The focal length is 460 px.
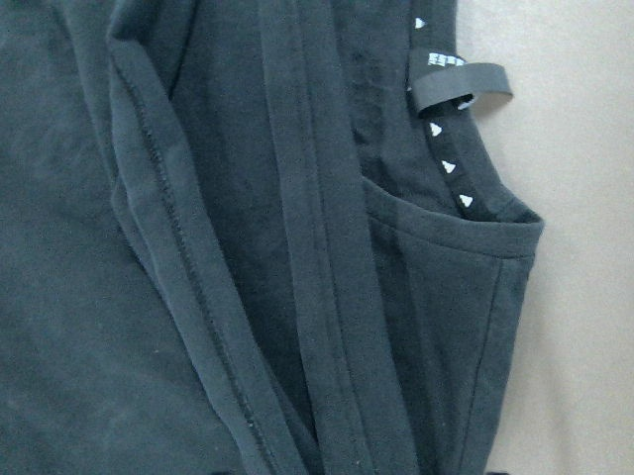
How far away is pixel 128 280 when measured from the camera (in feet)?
0.753

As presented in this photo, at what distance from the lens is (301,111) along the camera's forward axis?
22.3 centimetres

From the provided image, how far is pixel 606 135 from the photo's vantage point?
217 mm

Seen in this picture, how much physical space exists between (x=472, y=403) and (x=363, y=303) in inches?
2.52

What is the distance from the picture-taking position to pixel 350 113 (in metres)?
0.227

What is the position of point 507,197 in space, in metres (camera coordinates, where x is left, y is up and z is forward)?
(-0.089, 0.018, 0.214)

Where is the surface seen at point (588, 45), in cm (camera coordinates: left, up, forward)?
(-13.3, 9.4, 22.4)

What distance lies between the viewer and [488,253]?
0.204 m

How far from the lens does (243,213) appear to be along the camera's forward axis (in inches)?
9.03

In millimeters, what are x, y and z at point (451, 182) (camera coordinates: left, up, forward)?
(-65, 26, 223)

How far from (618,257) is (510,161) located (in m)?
0.065

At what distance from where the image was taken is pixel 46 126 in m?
0.251

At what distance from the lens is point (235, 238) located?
0.228 metres

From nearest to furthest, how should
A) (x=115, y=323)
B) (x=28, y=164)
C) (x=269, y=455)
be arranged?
1. (x=269, y=455)
2. (x=115, y=323)
3. (x=28, y=164)

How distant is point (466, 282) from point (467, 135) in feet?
0.230

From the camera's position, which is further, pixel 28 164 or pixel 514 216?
pixel 28 164

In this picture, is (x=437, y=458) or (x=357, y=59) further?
(x=357, y=59)

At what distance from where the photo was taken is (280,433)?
0.663 ft

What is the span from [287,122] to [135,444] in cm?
17.2

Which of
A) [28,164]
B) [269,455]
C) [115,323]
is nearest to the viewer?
[269,455]

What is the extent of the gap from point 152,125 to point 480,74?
0.519ft

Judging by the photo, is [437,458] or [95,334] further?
[95,334]

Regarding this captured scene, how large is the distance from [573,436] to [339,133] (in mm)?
173
